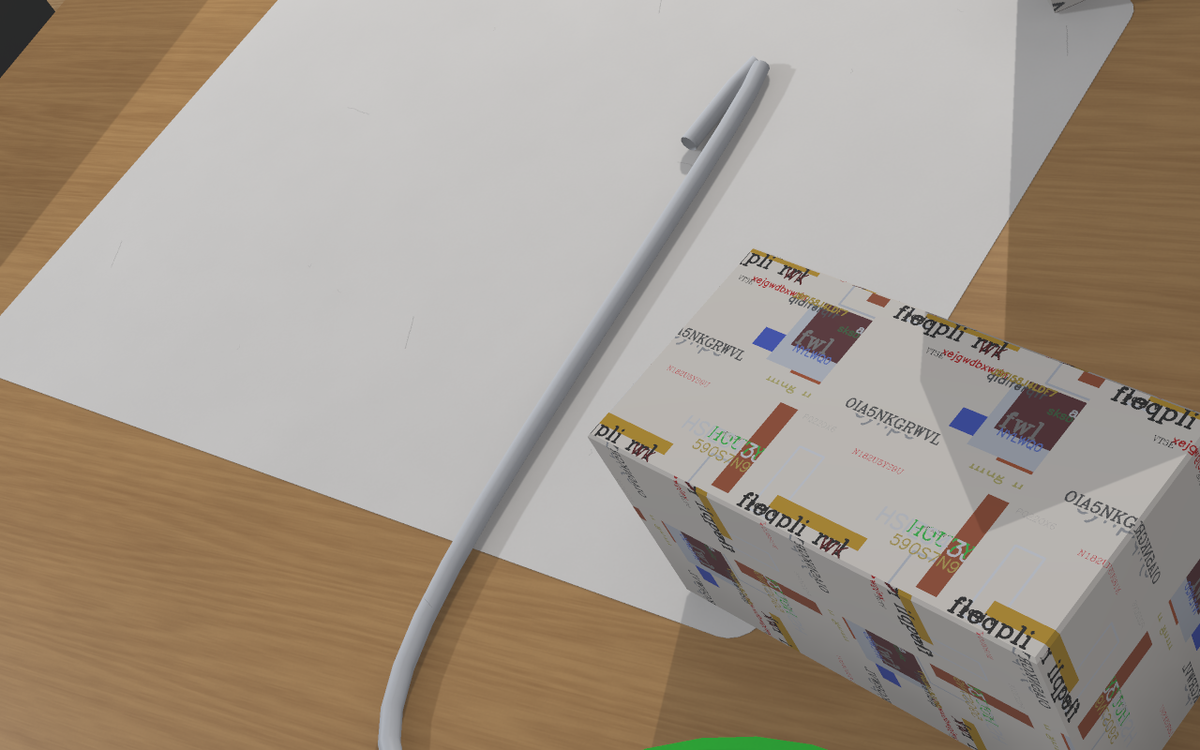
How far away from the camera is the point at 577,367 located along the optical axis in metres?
0.563

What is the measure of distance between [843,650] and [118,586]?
0.255m

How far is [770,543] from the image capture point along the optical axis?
418 millimetres

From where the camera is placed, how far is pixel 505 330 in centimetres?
59.4

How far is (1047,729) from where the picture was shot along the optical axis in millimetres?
387

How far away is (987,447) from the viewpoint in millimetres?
400

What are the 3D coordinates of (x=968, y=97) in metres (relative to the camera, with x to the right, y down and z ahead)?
(0.114, -0.086, 0.577)

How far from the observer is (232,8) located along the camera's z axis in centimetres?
79.9

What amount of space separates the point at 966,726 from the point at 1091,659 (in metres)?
0.053

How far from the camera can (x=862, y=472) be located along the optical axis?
0.409m

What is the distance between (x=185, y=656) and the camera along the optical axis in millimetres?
557

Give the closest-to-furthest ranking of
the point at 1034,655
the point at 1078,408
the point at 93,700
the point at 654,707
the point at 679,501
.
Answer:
the point at 1034,655, the point at 1078,408, the point at 679,501, the point at 654,707, the point at 93,700

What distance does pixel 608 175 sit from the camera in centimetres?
62.3

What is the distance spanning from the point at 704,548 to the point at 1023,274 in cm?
13.3

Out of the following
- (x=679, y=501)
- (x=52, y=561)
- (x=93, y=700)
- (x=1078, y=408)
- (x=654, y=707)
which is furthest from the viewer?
(x=52, y=561)

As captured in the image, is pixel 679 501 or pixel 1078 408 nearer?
pixel 1078 408

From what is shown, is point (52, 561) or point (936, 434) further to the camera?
point (52, 561)

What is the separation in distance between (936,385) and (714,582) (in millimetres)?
88

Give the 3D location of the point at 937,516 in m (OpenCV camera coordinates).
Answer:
(0.071, 0.030, 0.393)

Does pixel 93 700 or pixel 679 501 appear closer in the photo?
pixel 679 501

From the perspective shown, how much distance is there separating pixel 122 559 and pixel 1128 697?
0.332 metres

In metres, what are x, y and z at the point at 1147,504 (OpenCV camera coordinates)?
(0.109, 0.026, 0.375)

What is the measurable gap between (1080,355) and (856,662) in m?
0.112
